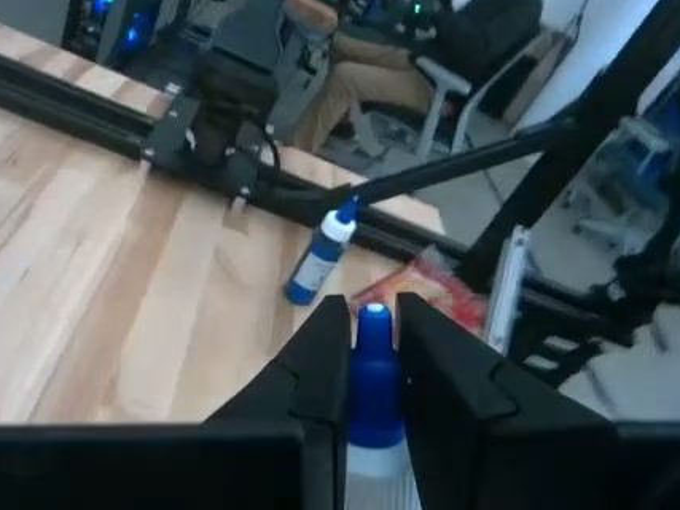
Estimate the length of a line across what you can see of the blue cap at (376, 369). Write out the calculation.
Real size ≈ 2.7 cm
Endpoints: (376, 303), (376, 448)
Size in pixels = 448 - 303 = 145 px
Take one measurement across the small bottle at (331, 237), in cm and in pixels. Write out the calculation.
Real size ≈ 11.7 cm
Endpoints: (293, 303), (356, 196)
Size in pixels = √((356 - 293)² + (303 - 196)²) = 124 px
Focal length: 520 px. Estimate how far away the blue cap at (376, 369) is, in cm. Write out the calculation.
Depth = focal length × real size / size in pixels = 520 × 2.7 / 145 = 9.7 cm
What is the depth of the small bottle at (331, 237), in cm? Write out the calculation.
Depth = focal length × real size / size in pixels = 520 × 11.7 / 124 = 49.1 cm
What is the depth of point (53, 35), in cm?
246.5
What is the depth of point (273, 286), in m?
0.499
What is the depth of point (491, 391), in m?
0.065
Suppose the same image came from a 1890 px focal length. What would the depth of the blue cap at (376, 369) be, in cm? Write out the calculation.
Depth = focal length × real size / size in pixels = 1890 × 2.7 / 145 = 35.2 cm
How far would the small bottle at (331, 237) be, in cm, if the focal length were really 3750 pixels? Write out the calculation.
Depth = focal length × real size / size in pixels = 3750 × 11.7 / 124 = 353.8 cm
